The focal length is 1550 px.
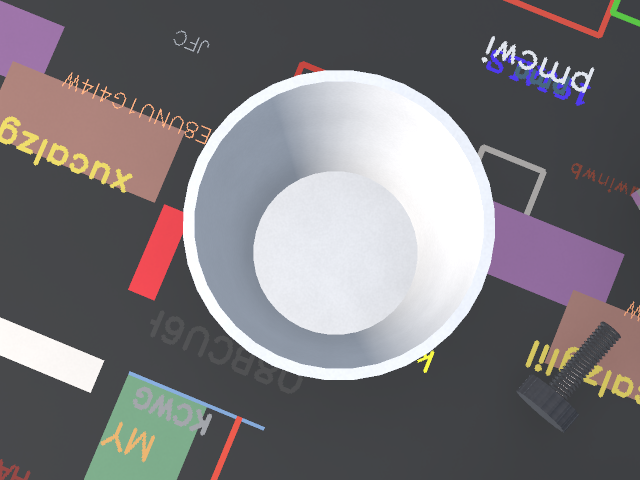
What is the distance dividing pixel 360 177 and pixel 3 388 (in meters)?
0.131

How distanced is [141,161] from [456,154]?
0.122 meters

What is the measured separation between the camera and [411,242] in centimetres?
48.8

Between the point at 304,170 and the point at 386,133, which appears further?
the point at 304,170

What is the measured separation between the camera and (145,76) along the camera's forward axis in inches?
19.59

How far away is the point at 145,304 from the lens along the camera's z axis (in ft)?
1.607

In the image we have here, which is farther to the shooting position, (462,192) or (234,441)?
(234,441)

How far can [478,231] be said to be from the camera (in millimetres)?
414

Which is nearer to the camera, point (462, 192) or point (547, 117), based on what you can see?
point (462, 192)

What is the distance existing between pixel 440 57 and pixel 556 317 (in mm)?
91

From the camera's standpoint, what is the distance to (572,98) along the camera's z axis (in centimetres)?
49.7

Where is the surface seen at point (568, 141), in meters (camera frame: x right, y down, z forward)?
(0.079, -0.032, 0.496)

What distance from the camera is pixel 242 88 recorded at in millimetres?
497

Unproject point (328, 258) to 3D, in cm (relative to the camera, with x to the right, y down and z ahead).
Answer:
(0.3, 0.6, 48.7)

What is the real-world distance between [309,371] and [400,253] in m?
0.093

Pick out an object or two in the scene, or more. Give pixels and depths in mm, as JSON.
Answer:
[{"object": "bolt", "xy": [567, 379], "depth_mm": 475}]

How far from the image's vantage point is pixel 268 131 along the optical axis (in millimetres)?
435

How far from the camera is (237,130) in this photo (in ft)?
1.366
